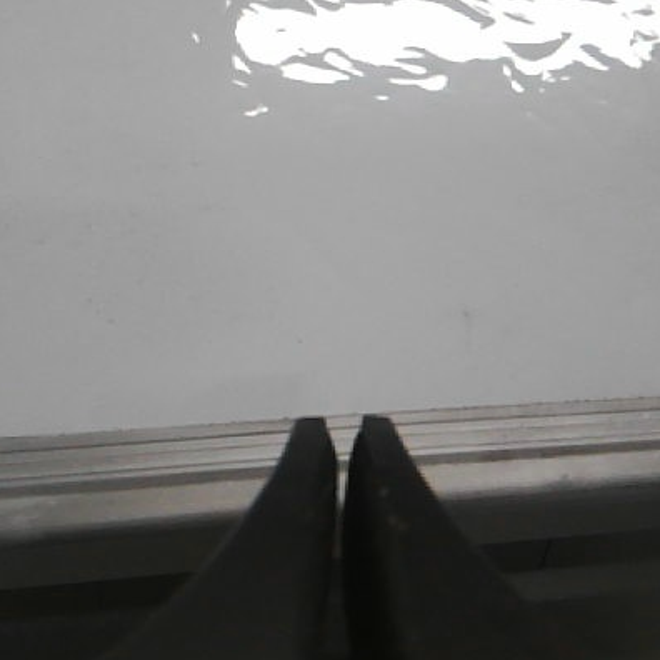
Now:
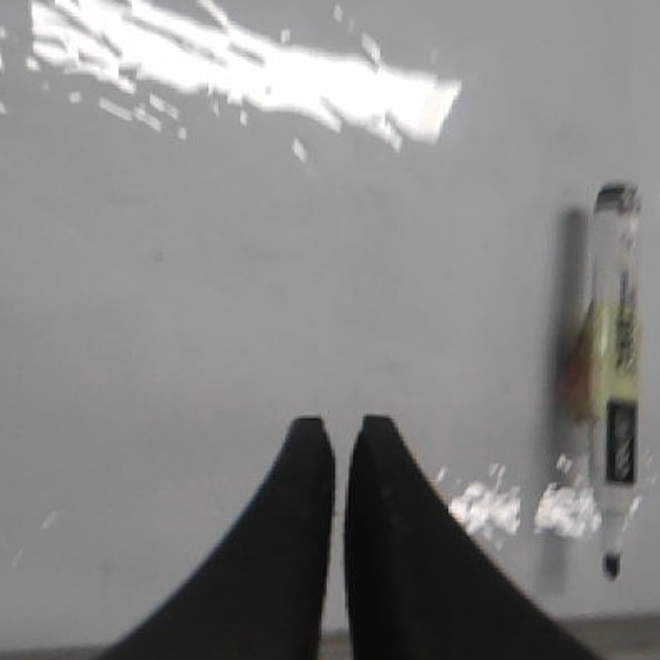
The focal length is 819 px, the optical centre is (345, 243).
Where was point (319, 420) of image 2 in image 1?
on the gripper
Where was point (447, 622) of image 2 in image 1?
on the gripper
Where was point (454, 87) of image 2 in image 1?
out of view
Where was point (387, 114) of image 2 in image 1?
out of view
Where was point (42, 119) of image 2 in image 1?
out of view
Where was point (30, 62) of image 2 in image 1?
out of view
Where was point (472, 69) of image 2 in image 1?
out of view
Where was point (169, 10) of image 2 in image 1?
out of view
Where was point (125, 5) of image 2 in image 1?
out of view
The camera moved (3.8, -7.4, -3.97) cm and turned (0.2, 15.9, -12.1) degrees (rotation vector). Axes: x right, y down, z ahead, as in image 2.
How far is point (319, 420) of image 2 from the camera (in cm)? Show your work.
In image 1: it moves with the camera, so can't triangulate
Depth by eye ≈ 11.3 cm
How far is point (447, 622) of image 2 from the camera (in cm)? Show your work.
In image 1: it moves with the camera, so can't triangulate
Depth by eye ≈ 6.8 cm
